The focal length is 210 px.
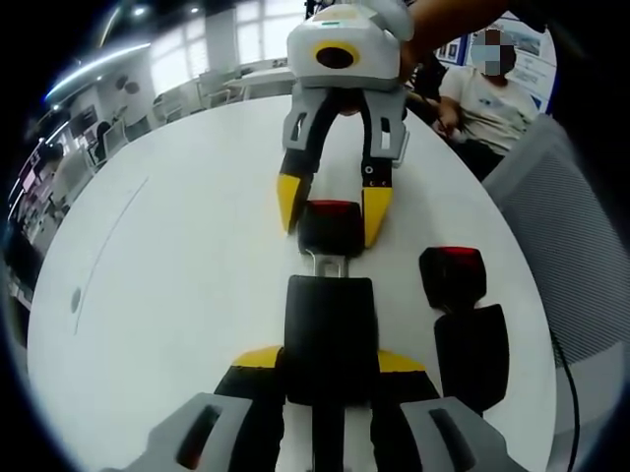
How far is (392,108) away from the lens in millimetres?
128

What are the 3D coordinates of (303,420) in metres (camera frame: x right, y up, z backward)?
(-0.013, -0.102, -0.096)

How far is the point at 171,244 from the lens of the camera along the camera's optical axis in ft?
0.560

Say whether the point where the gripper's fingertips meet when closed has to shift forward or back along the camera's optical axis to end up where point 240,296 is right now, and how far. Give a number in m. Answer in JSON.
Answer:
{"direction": "forward", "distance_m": 0.029}

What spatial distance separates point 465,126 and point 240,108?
3.071ft

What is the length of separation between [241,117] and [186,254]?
405mm

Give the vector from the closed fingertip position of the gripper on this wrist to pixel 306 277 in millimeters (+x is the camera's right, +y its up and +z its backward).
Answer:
(-14, 44, -1)

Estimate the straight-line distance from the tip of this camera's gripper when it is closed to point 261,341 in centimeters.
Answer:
4.7

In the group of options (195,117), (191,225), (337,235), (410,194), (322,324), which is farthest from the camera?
(195,117)

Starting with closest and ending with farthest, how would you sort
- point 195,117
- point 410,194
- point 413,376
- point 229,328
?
1. point 413,376
2. point 229,328
3. point 410,194
4. point 195,117

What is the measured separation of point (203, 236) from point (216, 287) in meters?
0.061

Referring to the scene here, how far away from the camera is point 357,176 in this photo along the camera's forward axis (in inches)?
9.23

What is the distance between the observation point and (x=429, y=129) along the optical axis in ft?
1.229

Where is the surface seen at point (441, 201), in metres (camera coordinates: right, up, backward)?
(0.140, 0.062, -0.216)

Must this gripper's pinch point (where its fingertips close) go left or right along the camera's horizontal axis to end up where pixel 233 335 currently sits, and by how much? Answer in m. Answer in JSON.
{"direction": "left", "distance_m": 0.066}

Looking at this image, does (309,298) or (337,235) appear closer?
(309,298)

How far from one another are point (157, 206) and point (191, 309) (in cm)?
17.4

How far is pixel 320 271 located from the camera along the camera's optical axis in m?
0.156

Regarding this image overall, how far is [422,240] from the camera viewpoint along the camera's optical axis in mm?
180

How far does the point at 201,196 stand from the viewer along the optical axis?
0.700 ft

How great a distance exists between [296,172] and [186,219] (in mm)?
136

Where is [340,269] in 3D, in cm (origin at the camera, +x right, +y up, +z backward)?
(1.2, -1.3, -15.7)

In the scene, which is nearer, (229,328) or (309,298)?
(309,298)

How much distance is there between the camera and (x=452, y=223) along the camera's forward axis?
0.195 metres

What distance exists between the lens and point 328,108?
0.148m

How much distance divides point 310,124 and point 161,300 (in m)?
0.195

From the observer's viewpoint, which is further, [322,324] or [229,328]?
[229,328]
